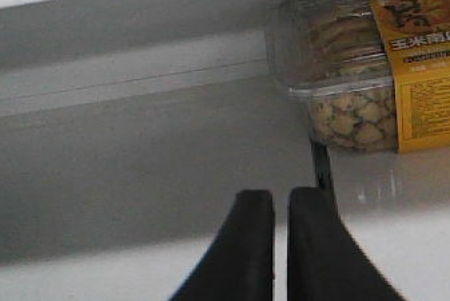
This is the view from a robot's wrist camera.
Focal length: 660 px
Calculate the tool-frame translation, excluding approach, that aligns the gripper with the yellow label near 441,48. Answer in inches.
right: 4.7in and down: 3.1in
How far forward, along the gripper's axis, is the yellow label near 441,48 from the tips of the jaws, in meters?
roughly 0.336m
